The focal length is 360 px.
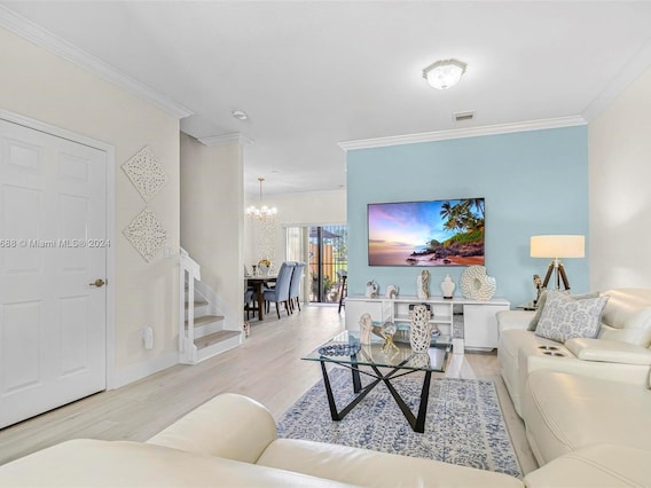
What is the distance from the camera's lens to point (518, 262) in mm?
4233

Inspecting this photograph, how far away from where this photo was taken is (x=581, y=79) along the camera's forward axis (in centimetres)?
312

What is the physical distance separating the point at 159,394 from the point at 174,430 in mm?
2133

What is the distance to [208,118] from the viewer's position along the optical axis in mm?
4044

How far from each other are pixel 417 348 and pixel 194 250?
3431 mm

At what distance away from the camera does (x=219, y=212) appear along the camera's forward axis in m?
4.74

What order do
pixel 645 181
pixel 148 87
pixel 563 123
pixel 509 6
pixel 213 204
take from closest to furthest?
pixel 509 6 → pixel 645 181 → pixel 148 87 → pixel 563 123 → pixel 213 204

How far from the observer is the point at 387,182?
4778 mm

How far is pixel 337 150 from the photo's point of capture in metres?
5.23

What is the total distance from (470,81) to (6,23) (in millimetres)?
3413

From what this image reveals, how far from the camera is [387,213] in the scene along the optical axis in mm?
4720

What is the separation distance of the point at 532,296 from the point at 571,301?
172 cm

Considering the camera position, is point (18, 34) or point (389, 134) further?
point (389, 134)

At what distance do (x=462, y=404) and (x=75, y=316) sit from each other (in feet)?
9.72

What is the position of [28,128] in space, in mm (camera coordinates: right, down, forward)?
(-2038, -790, 2501)

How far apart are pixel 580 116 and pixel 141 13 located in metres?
4.25

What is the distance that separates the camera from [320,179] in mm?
7021

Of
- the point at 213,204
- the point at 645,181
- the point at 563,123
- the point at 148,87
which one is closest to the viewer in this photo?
the point at 645,181

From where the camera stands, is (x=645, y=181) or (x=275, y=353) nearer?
(x=645, y=181)

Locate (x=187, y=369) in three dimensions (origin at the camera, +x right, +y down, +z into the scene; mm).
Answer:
(-1347, 1224, 3542)

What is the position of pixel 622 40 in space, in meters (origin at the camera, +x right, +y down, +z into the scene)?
(2.12, -1.45, 2.55)

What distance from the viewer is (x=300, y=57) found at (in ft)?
9.12

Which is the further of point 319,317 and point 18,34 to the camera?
point 319,317
